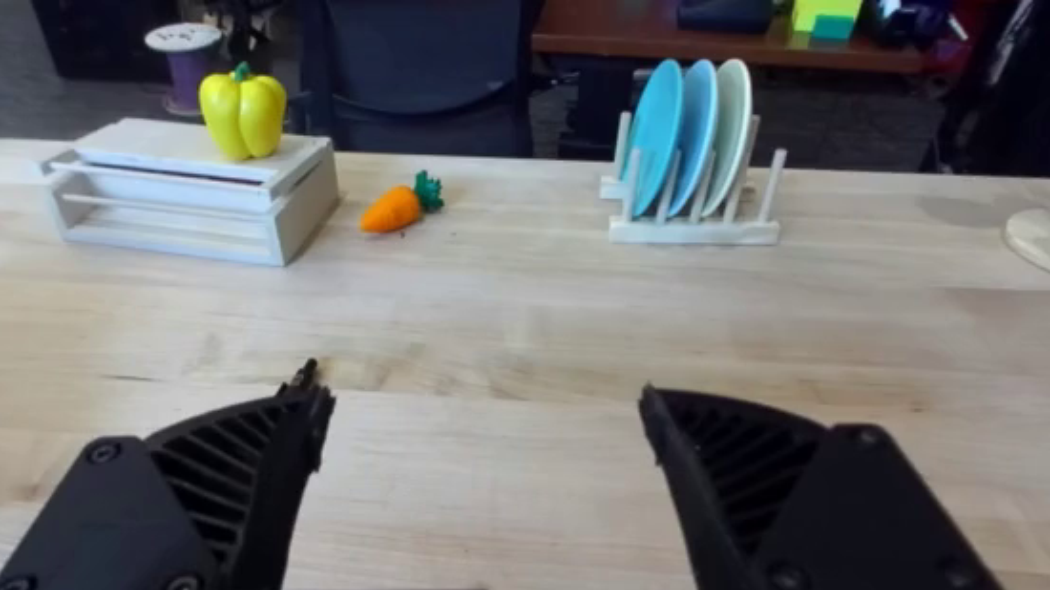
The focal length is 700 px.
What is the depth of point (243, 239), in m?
0.506
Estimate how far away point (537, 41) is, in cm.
136.2
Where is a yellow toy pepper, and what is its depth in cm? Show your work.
Position in the image: (239, 96)
Endpoints: (209, 127), (285, 96)
Apparent size = sqrt((285 - 209)^2 + (127 - 96)^2) = 82 px
Real size ≈ 5.7 cm
Distance = focal length * real size / apparent size = 700 * 5.7 / 82 = 48.7 cm
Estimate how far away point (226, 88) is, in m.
0.483
